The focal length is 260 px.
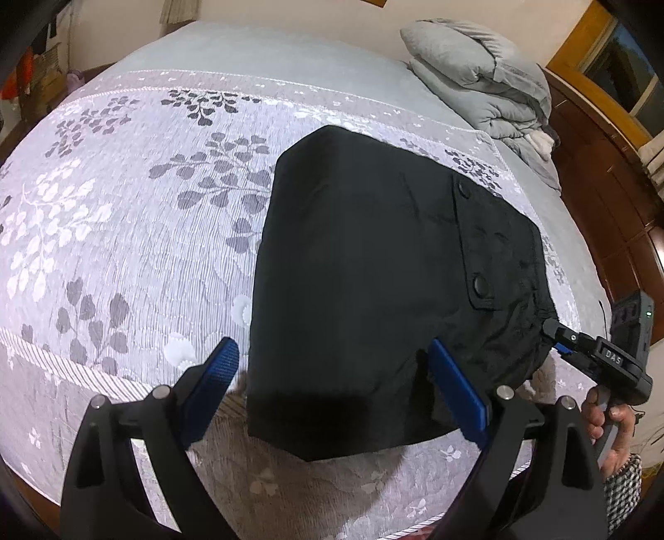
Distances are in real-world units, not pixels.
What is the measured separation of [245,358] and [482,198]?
0.826ft

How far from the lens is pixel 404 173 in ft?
0.60

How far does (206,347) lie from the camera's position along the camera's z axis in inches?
6.37

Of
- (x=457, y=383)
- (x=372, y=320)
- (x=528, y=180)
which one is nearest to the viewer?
(x=457, y=383)

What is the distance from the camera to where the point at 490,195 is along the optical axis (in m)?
0.22

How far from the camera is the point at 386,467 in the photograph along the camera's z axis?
0.16m

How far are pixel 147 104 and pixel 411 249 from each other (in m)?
0.48

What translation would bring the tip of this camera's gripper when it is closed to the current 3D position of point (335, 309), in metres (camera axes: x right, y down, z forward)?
(0.001, -0.016, 0.002)

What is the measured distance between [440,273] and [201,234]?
0.20 meters

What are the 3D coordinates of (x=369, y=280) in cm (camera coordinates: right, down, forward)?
(2.0, 0.4, 14.2)

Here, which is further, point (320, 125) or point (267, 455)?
point (320, 125)

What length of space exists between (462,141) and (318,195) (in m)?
0.67

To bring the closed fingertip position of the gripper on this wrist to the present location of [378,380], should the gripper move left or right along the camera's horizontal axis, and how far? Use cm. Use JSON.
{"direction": "right", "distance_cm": 2.3}

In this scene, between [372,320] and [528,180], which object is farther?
[528,180]

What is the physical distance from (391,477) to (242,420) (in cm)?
13.2

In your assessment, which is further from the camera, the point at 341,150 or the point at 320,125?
the point at 320,125

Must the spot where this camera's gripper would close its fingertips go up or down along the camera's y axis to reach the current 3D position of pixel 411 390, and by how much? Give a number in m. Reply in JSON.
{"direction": "down", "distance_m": 0.029}

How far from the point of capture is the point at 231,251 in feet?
0.67

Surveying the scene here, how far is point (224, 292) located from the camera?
0.19 metres

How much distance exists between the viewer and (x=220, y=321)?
174mm

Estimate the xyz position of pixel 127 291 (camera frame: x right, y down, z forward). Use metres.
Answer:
(-0.161, 0.014, 0.151)

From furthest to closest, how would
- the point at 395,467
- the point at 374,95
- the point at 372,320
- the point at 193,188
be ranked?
the point at 374,95 → the point at 193,188 → the point at 395,467 → the point at 372,320

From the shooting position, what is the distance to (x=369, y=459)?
0.16 meters

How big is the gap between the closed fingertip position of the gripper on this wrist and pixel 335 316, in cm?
1.3

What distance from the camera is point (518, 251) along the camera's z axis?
215 millimetres

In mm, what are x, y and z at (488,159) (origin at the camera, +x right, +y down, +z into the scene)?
(462, -341, 598)

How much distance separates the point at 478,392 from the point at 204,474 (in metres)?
0.17
